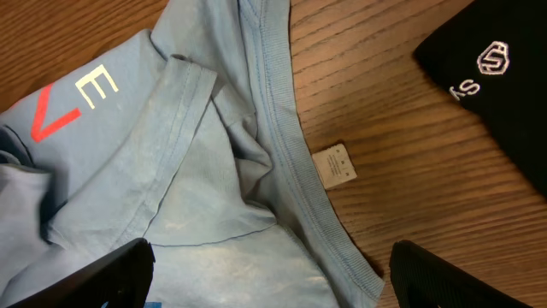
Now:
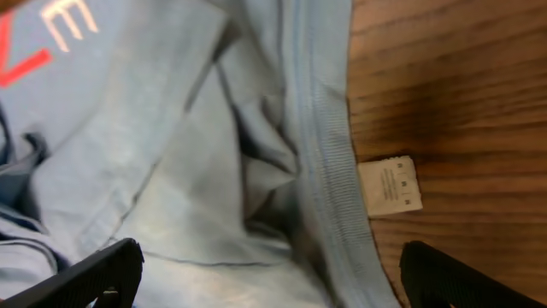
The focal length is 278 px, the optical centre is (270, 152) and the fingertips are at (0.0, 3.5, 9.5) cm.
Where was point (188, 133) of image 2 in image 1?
[197, 148]
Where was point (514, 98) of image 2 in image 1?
[391, 99]
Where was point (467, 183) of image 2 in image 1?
[379, 154]
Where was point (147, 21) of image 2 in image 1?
[169, 81]
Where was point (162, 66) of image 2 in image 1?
[180, 107]
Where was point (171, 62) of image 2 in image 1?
[185, 104]
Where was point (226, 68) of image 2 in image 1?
[218, 103]
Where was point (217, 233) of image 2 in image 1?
[224, 215]
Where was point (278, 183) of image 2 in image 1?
[261, 174]
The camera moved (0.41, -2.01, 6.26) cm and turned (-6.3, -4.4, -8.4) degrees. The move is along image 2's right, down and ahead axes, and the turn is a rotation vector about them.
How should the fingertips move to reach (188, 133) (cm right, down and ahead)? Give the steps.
Match in image 1: (197, 148)
Lens distortion: small
Without the rotation = (197, 148) rotated by (6.3, 4.4, 8.4) degrees = (222, 109)
Disparity in x = 222 - 188 = 34 px
Pixels from centre = 222 - 270 = -48 px
Depth = (focal length · move right - pixels from centre · move ahead) / disparity = (278 · 0.41 - (-48) · 6.26) / 34 = (113.98 - (-300.48)) / 34 = 414.46 / 34 = 12.2 cm
Right of the camera = (x - centre x) · depth / focal length = (188 - 270) · 12.2 / 278 = -3.6 cm
Down from the camera = (y - centre y) · depth / focal length = (133 - 152) · 12.2 / 278 = -0.8 cm
Offset = (right, down, depth) - fingertips = (-3.6, -0.8, 12.2) - (0.0, 3.5, 9.5) = (-3.6, -4.3, 2.7) cm
If I closed now, would that point be between the fingertips? no
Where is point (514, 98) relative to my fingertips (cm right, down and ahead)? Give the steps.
Match in image 1: (391, 99)
Lens distortion: small
Without the rotation = (391, 99) rotated by (6.3, 4.4, 8.4) degrees = (430, 85)
Disparity in x = 430 - 514 = -84 px
Pixels from centre = 430 - 270 = 160 px
Depth = (focal length · move right - pixels from centre · move ahead) / disparity = (278 · 0.41 - 160 · 6.26) / (-84) = (113.98 - 1001.6) / (-84) = -887.62 / (-84) = 10.6 cm
Right of the camera = (x - centre x) · depth / focal length = (514 - 270) · 10.6 / 278 = 9.3 cm
Down from the camera = (y - centre y) · depth / focal length = (98 - 152) · 10.6 / 278 = -2.1 cm
Offset = (right, down, depth) - fingertips = (9.3, -2.1, 10.6) - (0.0, 3.5, 9.5) = (9.3, -5.6, 1.1) cm
If I closed now, would that point be between the fingertips? no
